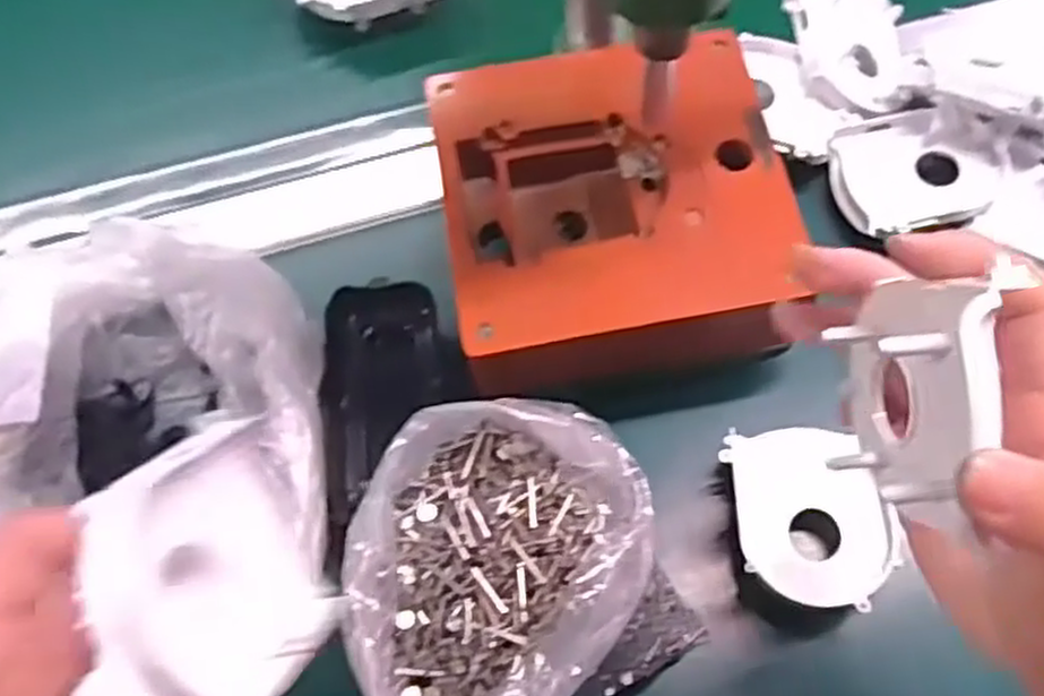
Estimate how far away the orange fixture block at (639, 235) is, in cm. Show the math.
Edges: (447, 245), (793, 189)
Actual span ≈ 16.3 cm
Span in pixels = sqrt((793 - 447)^2 + (245 - 189)^2) = 351 px
Focal length ≈ 870 px
Depth = focal length * actual span / span in pixels = 870 * 16.3 / 351 = 40.4 cm
